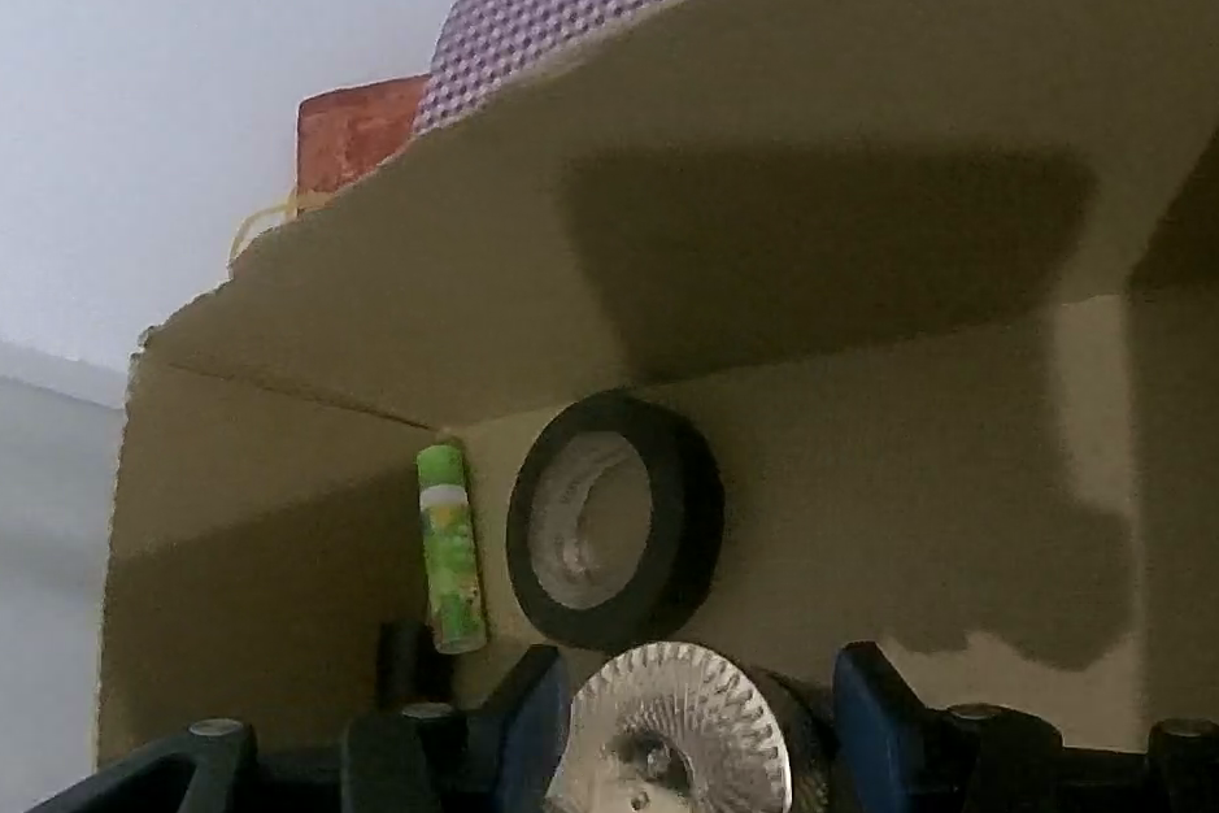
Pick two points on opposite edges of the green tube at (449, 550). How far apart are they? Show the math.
Real size: about 6.6 cm
Edges: (436, 442), (462, 655)
Size in the image = sqrt((462 - 436)^2 + (655 - 442)^2) = 215 px
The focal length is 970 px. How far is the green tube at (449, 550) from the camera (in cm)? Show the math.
Distance from the camera = focal length * real size / size in the image = 970 * 6.6 / 215 = 29.8 cm
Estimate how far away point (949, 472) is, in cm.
19.0
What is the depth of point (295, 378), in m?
0.258
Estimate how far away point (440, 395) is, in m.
0.265
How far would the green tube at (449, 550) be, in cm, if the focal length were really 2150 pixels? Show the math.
Distance from the camera = focal length * real size / size in the image = 2150 * 6.6 / 215 = 66.0 cm
